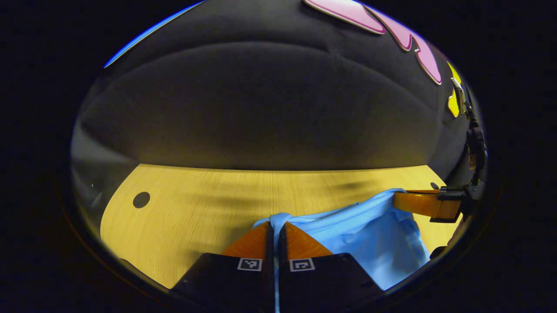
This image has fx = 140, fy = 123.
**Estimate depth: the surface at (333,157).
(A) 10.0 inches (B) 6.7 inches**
(A) 10.0 inches

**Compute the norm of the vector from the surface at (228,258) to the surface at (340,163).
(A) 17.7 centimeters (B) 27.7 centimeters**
(B) 27.7 centimeters

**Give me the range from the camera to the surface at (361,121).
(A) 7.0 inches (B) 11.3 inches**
(A) 7.0 inches

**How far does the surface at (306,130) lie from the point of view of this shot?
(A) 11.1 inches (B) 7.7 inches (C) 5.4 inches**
(B) 7.7 inches

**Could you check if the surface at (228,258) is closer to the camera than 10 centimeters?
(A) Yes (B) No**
(A) Yes

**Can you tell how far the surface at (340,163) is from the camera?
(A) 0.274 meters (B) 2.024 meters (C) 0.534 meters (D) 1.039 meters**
(A) 0.274 meters

